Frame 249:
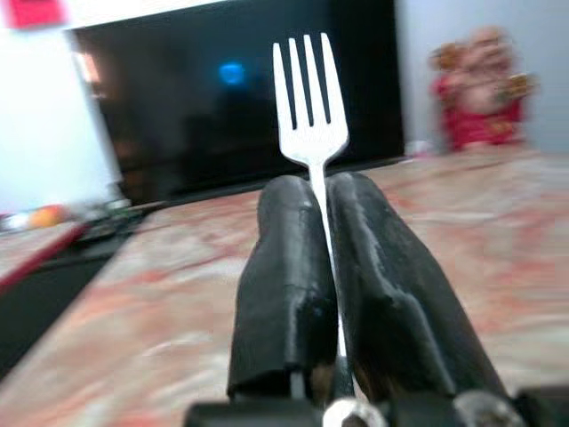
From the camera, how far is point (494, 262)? 38.8 centimeters
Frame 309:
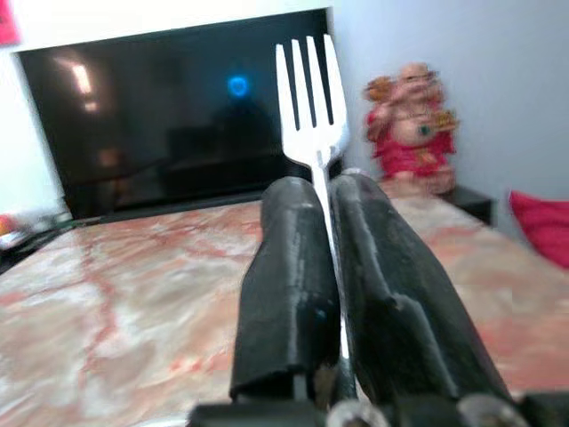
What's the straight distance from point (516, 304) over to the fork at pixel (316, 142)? 38.6 centimeters
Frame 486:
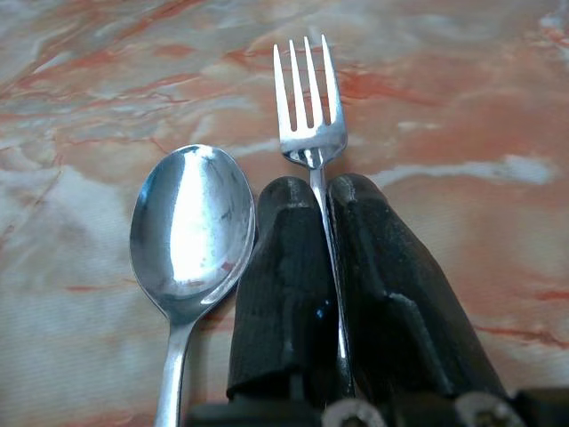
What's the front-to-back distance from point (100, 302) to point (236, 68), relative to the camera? 9.7 centimeters
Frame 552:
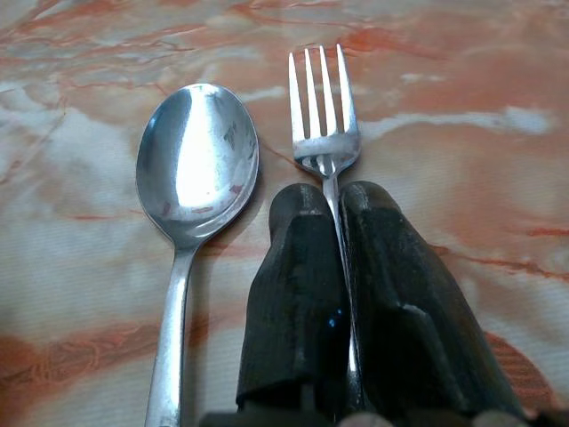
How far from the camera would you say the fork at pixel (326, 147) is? 13.2 centimeters
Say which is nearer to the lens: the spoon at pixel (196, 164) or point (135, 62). The spoon at pixel (196, 164)
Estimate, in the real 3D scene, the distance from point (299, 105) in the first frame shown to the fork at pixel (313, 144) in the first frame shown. 1.9 centimeters
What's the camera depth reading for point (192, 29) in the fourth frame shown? 20.7 centimeters
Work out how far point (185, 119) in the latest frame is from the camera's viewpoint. 11.8 centimeters
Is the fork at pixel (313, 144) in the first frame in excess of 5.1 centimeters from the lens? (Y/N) Y
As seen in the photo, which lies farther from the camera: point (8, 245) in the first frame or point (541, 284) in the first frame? Point (8, 245) in the first frame
